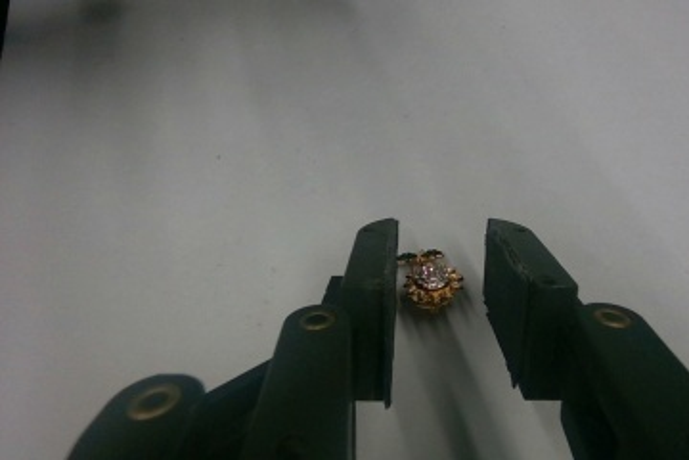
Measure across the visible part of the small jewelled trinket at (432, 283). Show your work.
Real size ≈ 1.6 cm
Endpoints: (407, 253), (449, 303)
Apparent size = √((449 − 407)² + (303 − 253)²) = 65 px
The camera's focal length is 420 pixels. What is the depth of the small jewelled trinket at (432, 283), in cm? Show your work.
Depth = focal length × real size ÷ apparent size = 420 × 1.6 ÷ 65 = 10.3 cm
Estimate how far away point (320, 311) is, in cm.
6.8
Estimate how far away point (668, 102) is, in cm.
14.7
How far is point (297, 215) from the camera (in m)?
0.126
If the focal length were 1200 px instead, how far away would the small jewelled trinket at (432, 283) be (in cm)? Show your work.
Depth = focal length × real size ÷ apparent size = 1200 × 1.6 ÷ 65 = 29.5 cm
